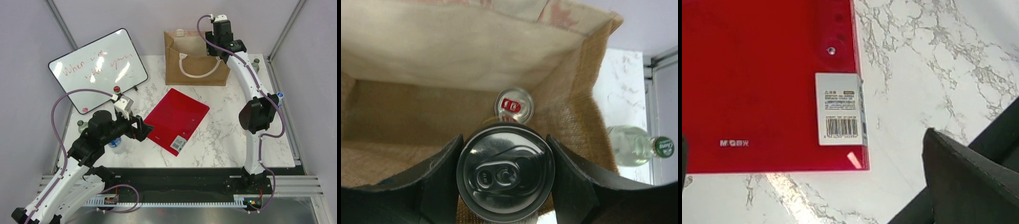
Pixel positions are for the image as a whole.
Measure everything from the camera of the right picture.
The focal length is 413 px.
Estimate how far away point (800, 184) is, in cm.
36.9
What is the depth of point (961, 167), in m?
0.110
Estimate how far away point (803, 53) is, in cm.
40.2
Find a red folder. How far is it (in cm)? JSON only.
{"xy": [717, 17], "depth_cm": 38.9}
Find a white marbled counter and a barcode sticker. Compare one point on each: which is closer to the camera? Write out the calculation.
White marbled counter: pixel (937, 38), depth ≈ 46.9 cm
Barcode sticker: pixel (840, 110), depth ≈ 39.0 cm
Comparison: 39.0 < 46.9
Answer: barcode sticker
